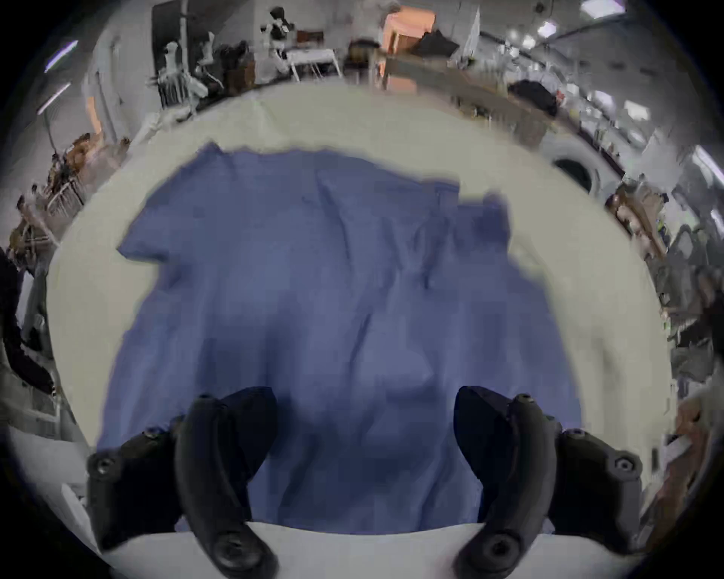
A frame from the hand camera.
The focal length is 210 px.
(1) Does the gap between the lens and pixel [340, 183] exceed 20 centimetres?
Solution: no
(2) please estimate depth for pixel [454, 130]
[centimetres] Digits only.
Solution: 26.7
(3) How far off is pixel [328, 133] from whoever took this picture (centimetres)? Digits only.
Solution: 19.4
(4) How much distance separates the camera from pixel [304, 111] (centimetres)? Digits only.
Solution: 21.9
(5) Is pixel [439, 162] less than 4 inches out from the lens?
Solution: no
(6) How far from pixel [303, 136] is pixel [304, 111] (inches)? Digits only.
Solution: 3.5
